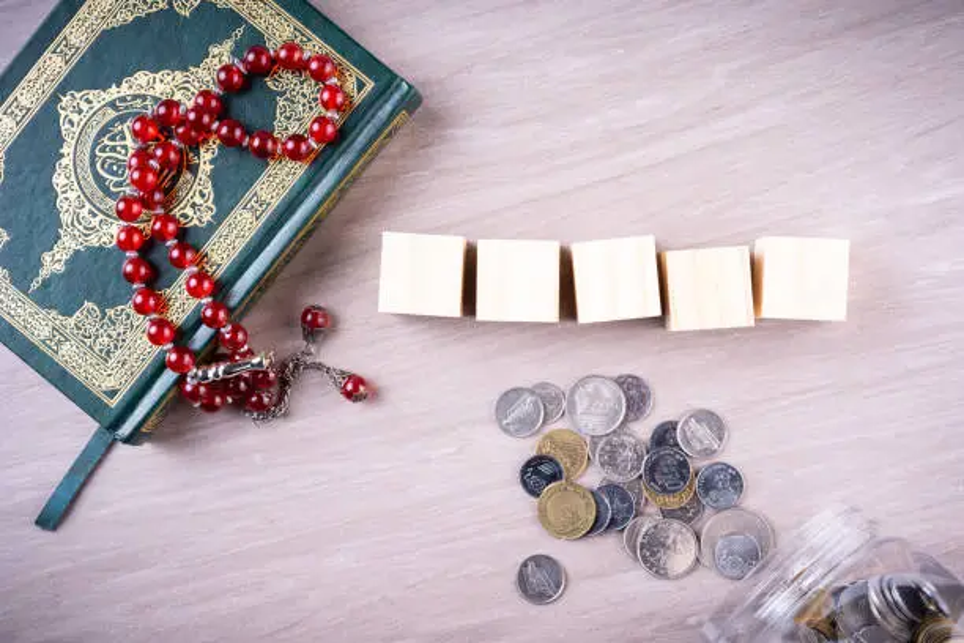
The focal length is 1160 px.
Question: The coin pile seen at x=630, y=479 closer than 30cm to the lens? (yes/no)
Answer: No.

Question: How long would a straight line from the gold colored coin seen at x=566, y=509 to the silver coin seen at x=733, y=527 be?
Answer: It's about 63mm.

